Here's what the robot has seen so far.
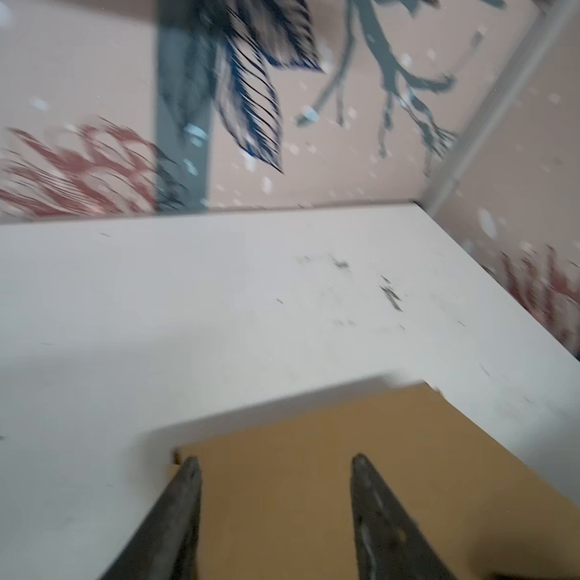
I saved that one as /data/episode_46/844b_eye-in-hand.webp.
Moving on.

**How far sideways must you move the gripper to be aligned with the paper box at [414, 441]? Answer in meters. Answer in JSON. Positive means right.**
{"right_m": 0.133}

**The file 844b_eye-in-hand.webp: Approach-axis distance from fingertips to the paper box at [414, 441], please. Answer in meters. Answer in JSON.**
{"value_m": 0.146}

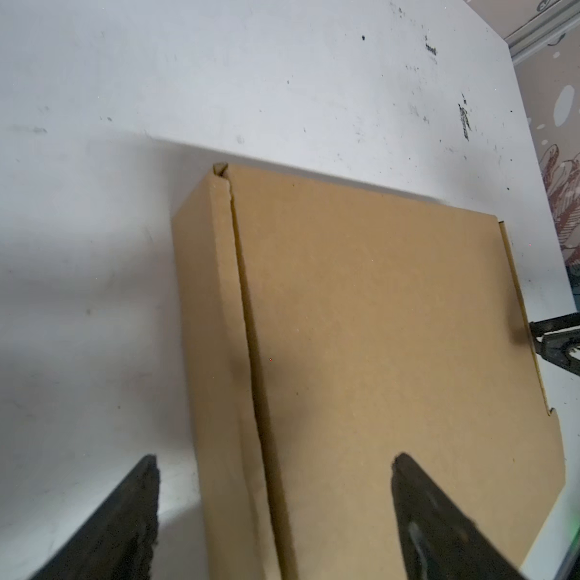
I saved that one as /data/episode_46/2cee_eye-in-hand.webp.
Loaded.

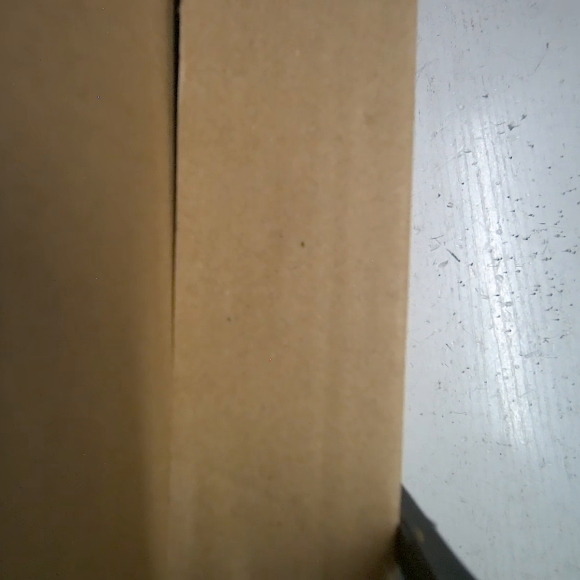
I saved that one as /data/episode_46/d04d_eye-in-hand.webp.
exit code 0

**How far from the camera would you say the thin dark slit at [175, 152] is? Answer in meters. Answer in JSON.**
{"value_m": 0.066}

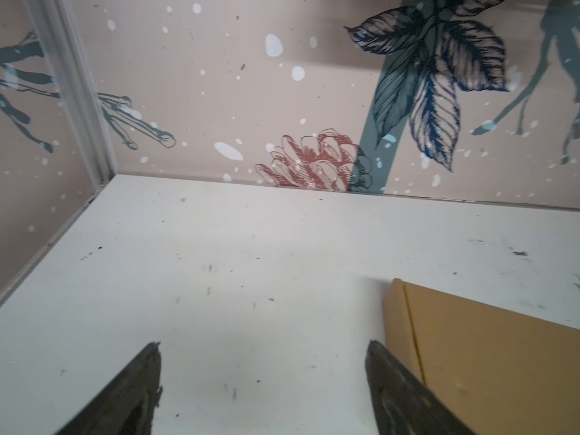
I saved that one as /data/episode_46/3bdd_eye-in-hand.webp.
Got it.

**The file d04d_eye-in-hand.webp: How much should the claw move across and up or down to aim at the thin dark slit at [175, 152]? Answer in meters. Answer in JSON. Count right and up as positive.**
{"right_m": -0.019, "up_m": 0.080}

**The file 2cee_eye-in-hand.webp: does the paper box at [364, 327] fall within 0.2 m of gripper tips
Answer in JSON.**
{"value": true}

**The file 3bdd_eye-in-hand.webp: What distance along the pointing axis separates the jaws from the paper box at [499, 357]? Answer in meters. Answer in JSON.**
{"value_m": 0.085}

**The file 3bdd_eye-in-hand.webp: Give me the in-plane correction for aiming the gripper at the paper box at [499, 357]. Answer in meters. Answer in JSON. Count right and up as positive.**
{"right_m": 0.228, "up_m": -0.133}

